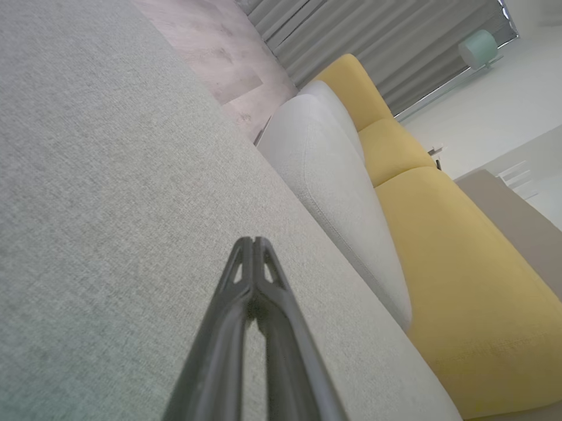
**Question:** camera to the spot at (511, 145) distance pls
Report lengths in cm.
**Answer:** Looks like 176.0cm.

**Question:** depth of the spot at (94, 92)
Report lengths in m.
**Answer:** I'd estimate 0.179m.

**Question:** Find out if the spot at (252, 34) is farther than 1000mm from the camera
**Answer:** yep

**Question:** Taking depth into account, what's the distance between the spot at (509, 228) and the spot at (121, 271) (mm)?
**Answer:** Approximately 1627mm.

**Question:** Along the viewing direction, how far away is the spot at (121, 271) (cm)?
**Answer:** Somewhere near 13.2cm.

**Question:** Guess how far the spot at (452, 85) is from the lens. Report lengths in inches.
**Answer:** It's roughly 122.8in from the lens.

